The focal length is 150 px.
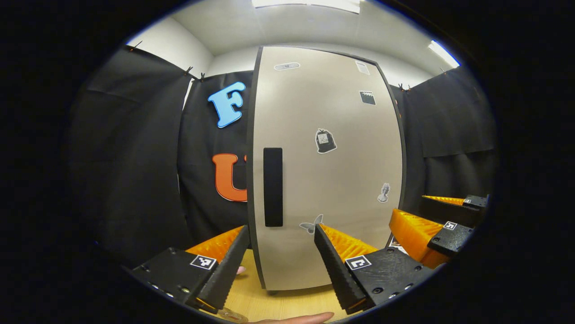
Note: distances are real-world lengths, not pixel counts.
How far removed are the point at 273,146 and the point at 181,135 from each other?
0.807 m

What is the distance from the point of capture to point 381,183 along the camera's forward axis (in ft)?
0.895

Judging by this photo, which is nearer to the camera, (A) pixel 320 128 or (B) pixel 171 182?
(A) pixel 320 128

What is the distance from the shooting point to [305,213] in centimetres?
25.8

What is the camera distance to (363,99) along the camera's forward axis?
10.82 inches

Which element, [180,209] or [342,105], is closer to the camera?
[342,105]

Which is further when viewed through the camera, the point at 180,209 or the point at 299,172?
the point at 180,209

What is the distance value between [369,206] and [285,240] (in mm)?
201

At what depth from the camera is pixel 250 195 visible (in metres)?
0.256

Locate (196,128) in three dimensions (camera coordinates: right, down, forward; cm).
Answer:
(-56.7, -24.3, 73.3)

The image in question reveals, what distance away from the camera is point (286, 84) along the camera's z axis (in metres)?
0.264

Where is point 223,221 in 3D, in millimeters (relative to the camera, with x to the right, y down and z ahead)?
(-358, 371, 682)

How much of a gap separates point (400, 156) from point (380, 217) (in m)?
0.181

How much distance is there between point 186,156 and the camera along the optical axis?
27.69 inches

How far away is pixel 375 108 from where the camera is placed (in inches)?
10.93

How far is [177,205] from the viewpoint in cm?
62.5

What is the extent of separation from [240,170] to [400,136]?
708 millimetres
